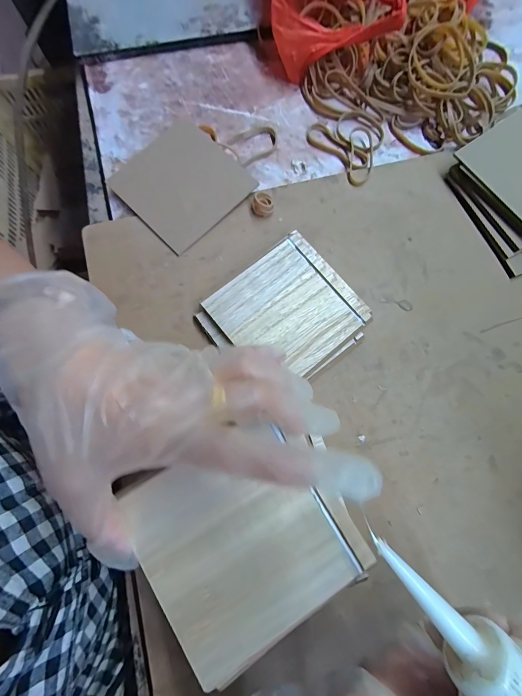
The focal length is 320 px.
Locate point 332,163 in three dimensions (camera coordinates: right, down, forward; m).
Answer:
(0.075, -0.195, 0.338)

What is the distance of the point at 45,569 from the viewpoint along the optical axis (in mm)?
173

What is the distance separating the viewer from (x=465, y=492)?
260 mm

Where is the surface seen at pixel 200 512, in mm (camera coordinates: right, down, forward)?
(-34, 91, 178)

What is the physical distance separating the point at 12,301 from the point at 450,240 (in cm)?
36.2

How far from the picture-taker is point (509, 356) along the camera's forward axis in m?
0.29

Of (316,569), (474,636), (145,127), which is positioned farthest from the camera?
(145,127)

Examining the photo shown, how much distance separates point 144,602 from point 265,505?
13.9 centimetres

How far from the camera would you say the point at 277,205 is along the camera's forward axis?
0.32 m

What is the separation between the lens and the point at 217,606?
0.17 m

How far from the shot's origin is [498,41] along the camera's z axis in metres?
0.38

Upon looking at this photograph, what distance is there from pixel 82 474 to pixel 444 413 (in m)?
0.27

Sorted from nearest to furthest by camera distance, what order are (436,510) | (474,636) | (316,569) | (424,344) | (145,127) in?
(474,636) < (316,569) < (436,510) < (424,344) < (145,127)

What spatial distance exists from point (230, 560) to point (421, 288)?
275 mm

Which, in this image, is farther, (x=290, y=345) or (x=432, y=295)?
(x=432, y=295)

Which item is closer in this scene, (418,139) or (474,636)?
(474,636)

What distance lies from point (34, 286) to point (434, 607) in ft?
0.81

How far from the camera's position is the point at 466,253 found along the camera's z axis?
315 mm

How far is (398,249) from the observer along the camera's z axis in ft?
1.02

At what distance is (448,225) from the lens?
319 mm

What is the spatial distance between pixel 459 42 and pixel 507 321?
285mm

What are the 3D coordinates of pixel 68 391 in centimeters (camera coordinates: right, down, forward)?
(-9.0, 2.0, 15.0)
